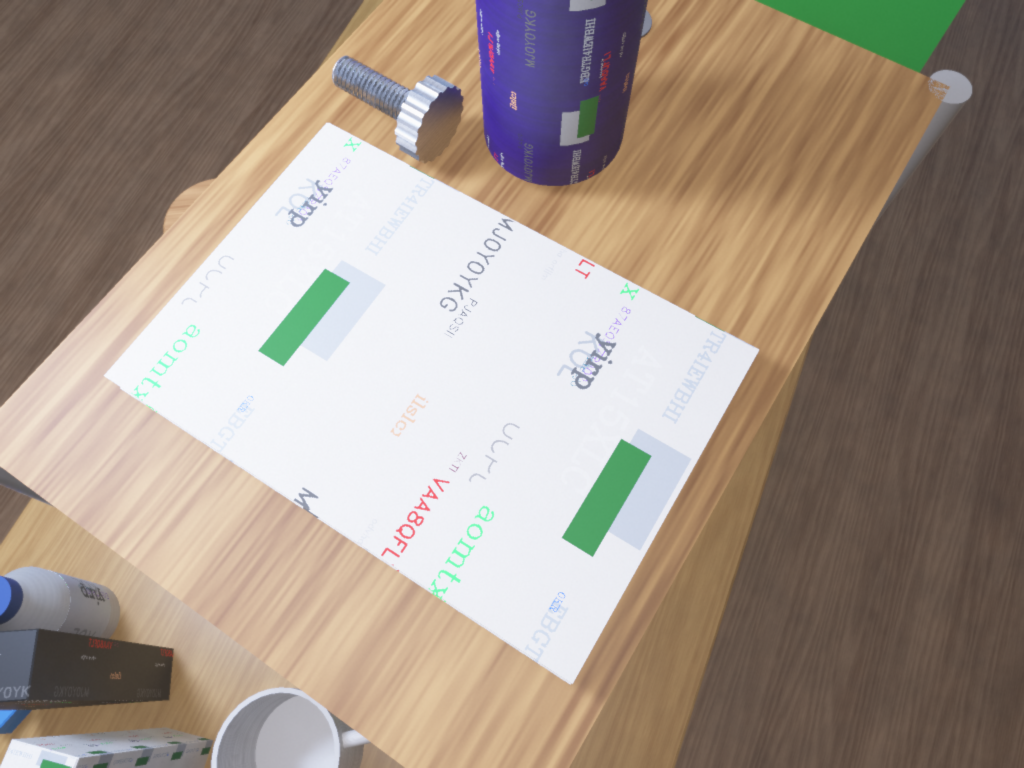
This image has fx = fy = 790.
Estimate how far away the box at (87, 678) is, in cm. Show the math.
Real size ≈ 4.1 cm
Edges: (87, 635), (87, 705)
Size in pixels = 705 - 635 = 70 px
Depth = focal length * real size / size in pixels = 790 * 4.1 / 70 = 46.3 cm
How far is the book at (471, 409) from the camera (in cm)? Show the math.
Real size ≈ 22.5 cm
Edges: (206, 260), (664, 517)
Size in pixels = sqrt((664 - 206)^2 + (517 - 260)^2) = 525 px
Depth = focal length * real size / size in pixels = 790 * 22.5 / 525 = 33.9 cm
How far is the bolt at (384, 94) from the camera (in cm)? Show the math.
Real size ≈ 6.4 cm
Edges: (334, 67), (455, 132)
Size in pixels = sqrt((455 - 334)^2 + (132 - 67)^2) = 137 px
Depth = focal length * real size / size in pixels = 790 * 6.4 / 137 = 36.9 cm
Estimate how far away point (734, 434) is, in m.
0.331
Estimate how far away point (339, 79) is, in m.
0.378
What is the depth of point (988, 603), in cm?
118.1
